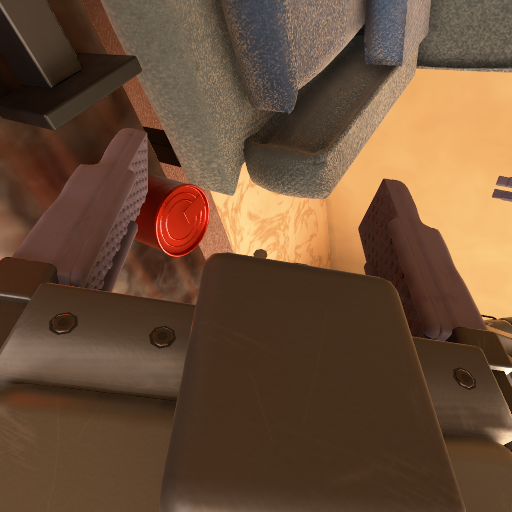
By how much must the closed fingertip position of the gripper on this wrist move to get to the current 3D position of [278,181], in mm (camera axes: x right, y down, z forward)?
(47, -136, 665)

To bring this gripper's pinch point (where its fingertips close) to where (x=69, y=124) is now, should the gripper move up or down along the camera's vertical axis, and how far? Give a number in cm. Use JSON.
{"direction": "up", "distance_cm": 8.0}

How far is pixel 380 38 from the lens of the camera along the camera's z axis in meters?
0.886

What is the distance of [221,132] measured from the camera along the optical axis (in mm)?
796

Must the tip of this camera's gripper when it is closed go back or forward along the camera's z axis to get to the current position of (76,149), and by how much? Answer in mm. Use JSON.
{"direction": "forward", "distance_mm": 165}

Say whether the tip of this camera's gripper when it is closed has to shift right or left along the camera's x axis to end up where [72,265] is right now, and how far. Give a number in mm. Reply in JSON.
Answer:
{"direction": "left", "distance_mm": 47}

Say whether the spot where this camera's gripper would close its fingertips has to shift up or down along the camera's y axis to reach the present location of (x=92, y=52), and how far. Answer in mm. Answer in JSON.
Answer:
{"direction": "up", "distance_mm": 139}

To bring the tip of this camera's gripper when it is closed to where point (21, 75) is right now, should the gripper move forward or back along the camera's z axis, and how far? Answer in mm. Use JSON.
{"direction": "forward", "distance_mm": 107}

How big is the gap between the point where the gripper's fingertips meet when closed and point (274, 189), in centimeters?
70.3

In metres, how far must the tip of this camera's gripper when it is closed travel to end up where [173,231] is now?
0.173

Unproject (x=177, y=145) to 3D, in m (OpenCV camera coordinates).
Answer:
(-0.177, -0.249, 0.829)

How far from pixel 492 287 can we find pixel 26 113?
3078 mm

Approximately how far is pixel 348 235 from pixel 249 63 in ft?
8.388

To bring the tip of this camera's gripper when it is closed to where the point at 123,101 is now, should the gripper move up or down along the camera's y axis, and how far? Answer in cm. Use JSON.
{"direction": "up", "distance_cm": 11.4}

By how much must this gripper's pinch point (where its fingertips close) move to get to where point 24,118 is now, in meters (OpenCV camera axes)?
(-0.157, -0.061, 0.090)

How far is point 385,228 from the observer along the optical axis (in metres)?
0.140

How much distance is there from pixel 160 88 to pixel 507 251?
2.487m

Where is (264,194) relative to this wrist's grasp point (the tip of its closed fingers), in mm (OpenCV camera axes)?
(48, -334, 2025)

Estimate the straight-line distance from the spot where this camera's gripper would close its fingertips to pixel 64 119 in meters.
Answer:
0.160

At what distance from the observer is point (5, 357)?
0.198ft
